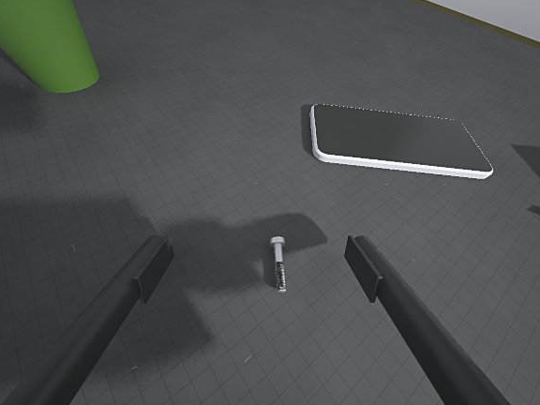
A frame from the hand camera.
Comparing the bolt at <278, 262> and the phone at <396, 142>, the more distant object is the phone.
Seen from the camera, the cup at <36, 31> lies at a depth of 165 millimetres.
Relative to the camera, point <21, 116> sits at a depth of 181 millimetres.
The estimated depth of point <430, 89> from the camera is 283 millimetres.
In this image, the depth of point <70, 221> is roughly 134 millimetres.
